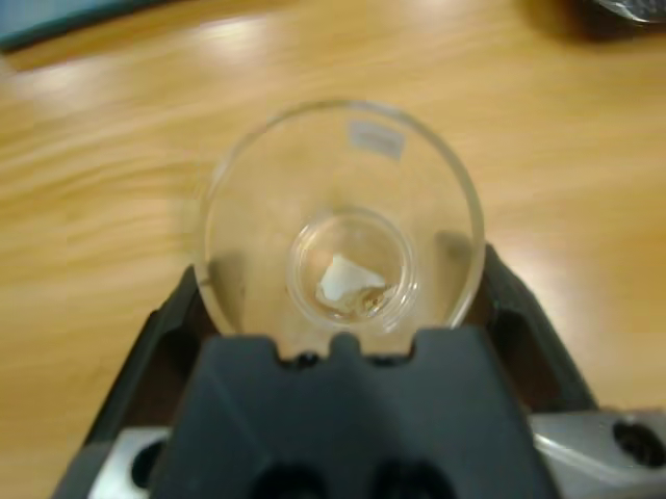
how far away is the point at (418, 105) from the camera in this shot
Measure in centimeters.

16.1 centimeters

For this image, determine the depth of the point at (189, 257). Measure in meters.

0.171 meters

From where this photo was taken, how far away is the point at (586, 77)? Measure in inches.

6.0 inches

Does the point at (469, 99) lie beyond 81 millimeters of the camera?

yes

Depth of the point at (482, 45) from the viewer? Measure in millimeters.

158 millimeters

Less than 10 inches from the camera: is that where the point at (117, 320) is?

yes

